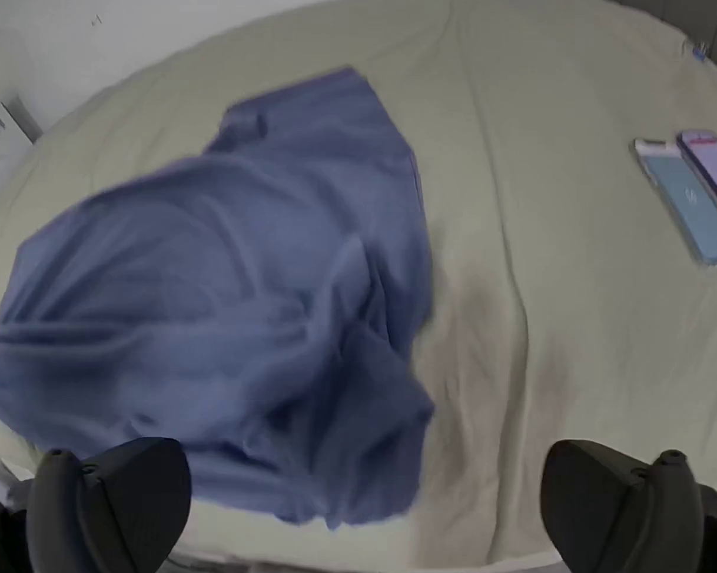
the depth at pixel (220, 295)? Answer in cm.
23 cm.
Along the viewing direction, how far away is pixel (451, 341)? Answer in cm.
19 cm.
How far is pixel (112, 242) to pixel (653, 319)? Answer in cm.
48 cm.
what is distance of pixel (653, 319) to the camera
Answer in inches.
7 in.
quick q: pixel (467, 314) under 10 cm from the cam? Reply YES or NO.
NO.
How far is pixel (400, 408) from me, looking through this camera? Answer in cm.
17 cm.
